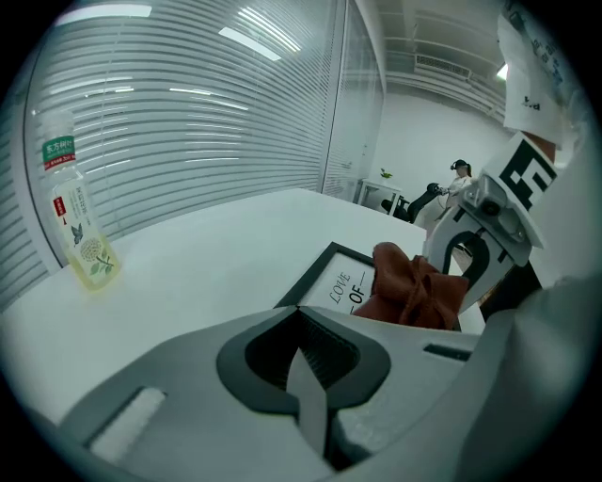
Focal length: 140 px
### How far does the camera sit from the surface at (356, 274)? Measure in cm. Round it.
About 18 cm

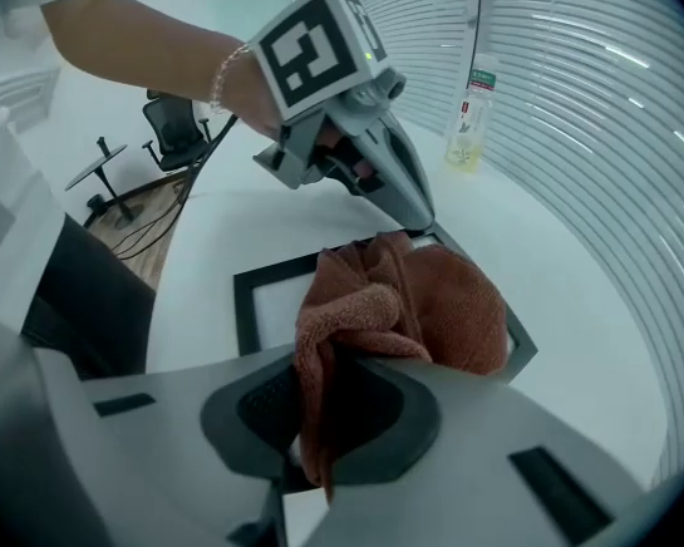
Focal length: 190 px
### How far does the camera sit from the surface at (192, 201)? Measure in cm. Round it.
About 21 cm

